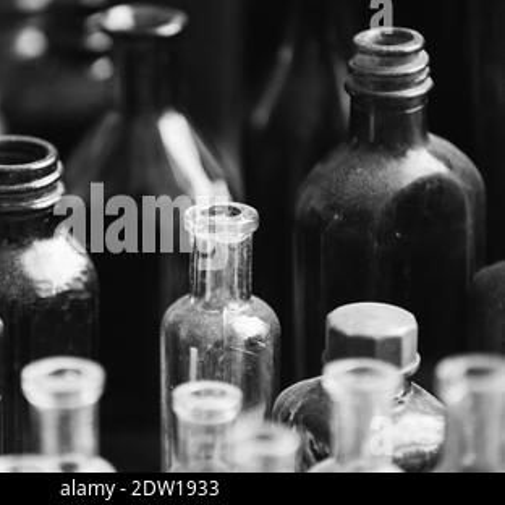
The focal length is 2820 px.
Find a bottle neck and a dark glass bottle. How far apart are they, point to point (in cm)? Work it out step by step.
Bottle neck: pixel (220, 271), depth ~ 79.3 cm
Dark glass bottle: pixel (136, 173), depth ~ 93.4 cm
Difference across the image ~ 3.9 cm
Depth difference = 93.4 - 79.3 = 14.1 cm
Distance = sqrt(difference across the image**2 + depth difference**2) = sqrt(3.9**2 + 14.1**2) = 14.6 cm
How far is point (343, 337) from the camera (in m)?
0.746
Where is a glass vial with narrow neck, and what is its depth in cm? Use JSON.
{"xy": [389, 209], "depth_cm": 83.8}
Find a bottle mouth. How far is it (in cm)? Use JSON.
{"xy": [12, 173], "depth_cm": 80.6}
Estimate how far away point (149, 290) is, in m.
0.933
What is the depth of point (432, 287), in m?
0.848
